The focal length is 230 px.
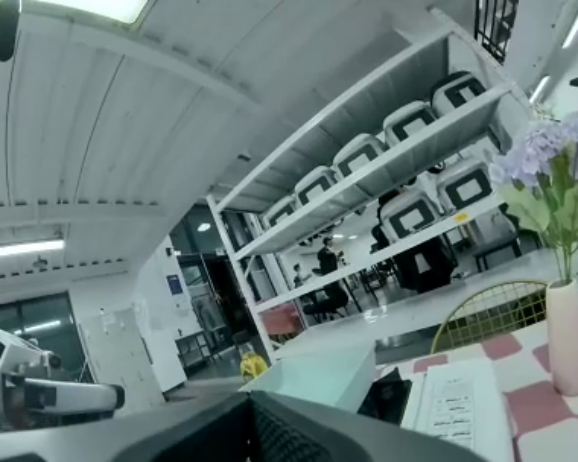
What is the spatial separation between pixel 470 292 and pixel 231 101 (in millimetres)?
2194

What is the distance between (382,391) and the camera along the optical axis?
0.216 meters

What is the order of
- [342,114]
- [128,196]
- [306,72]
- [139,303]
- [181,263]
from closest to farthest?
[342,114] < [306,72] < [128,196] < [139,303] < [181,263]

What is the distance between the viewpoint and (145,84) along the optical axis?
150.4 centimetres

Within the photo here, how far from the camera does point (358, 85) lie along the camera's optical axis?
1190 millimetres

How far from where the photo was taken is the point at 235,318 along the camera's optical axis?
15.359 feet

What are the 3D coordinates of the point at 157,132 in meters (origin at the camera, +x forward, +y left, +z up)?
(1.971, 1.202, 0.988)

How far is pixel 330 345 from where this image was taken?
1215 mm

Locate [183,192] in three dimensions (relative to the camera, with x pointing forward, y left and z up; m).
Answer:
(2.935, 1.395, 0.565)

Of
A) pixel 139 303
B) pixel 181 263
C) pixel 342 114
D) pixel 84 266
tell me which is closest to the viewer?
pixel 342 114

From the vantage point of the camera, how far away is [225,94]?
5.989ft

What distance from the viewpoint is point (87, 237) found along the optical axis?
2596mm

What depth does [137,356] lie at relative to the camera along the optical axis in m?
3.024

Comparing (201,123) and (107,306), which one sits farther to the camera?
(107,306)

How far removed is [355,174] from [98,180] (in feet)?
8.070

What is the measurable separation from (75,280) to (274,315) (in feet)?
12.092

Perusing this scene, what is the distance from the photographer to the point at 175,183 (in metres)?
2.721

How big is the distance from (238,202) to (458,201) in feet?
4.763

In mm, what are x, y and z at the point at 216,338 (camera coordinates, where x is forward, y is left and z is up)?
(4307, 1508, -2234)

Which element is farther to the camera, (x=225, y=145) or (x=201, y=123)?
(x=225, y=145)

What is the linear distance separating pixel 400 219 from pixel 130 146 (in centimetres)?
233.8

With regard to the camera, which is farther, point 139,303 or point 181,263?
point 181,263

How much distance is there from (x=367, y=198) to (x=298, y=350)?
1130 mm
